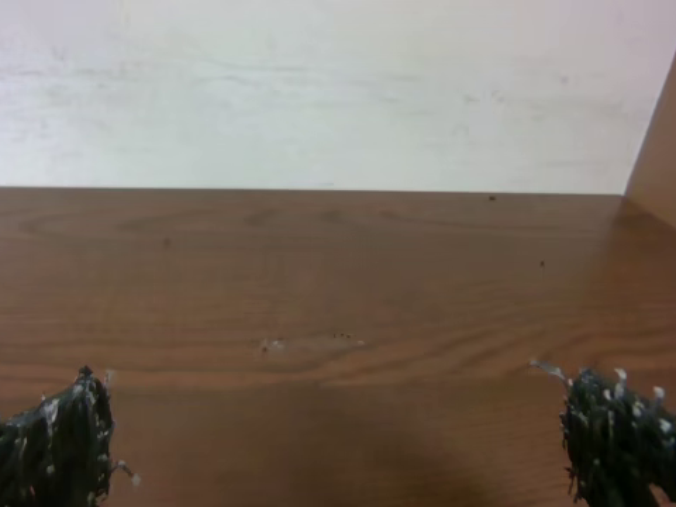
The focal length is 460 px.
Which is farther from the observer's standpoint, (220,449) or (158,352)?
(158,352)

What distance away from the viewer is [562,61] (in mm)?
577

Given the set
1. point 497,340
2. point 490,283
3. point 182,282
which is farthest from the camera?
point 490,283

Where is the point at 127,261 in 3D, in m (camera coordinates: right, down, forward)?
(-0.205, 0.007, 0.440)

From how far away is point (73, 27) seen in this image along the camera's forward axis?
1.586 ft

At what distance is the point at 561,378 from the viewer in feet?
1.153

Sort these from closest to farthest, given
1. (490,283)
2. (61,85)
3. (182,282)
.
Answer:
(182,282) → (490,283) → (61,85)

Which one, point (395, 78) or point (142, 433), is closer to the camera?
point (142, 433)

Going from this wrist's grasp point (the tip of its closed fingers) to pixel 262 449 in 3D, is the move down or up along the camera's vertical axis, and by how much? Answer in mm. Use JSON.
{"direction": "down", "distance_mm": 85}

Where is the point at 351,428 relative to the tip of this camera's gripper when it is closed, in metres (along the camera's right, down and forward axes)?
(0.010, 0.079, 0.201)

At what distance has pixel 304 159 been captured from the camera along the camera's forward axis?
0.593 meters

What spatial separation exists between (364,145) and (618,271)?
0.330 m

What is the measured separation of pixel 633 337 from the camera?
403 mm

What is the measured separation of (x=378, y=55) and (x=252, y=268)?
298 millimetres

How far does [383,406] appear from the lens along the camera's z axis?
1.030 feet

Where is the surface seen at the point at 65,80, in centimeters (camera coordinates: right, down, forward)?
(-30.9, -19.6, 50.8)

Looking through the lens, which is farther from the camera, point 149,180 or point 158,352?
point 149,180

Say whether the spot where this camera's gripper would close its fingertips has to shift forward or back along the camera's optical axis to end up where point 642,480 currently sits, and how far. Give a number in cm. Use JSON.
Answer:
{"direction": "back", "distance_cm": 2.6}

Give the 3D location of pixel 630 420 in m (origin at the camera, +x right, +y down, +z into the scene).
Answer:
(0.048, 0.027, 0.075)

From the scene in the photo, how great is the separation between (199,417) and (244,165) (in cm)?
36.7

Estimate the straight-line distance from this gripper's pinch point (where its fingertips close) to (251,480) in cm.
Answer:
19.6

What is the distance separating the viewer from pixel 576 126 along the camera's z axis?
0.623 metres

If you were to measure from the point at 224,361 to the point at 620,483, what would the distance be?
29.4cm

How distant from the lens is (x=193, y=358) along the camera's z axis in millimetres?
337

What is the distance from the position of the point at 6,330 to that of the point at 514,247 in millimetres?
498

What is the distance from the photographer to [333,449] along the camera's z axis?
28.1cm

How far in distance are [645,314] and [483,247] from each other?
16.6 cm
